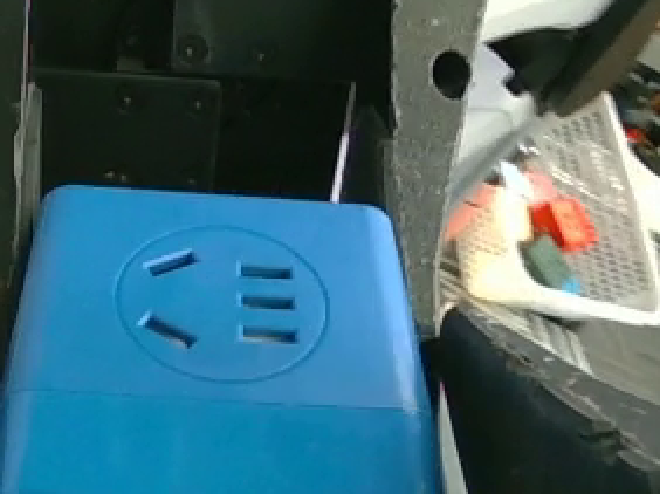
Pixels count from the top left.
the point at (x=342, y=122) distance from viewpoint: 20.9 cm.
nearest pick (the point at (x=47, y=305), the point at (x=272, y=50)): The point at (x=47, y=305).
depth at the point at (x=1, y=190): 14.9 cm.
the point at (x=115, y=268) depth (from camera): 13.4 cm.
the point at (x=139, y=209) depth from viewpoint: 14.4 cm.
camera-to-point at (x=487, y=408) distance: 13.3 cm.
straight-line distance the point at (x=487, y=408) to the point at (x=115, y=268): 5.7 cm.
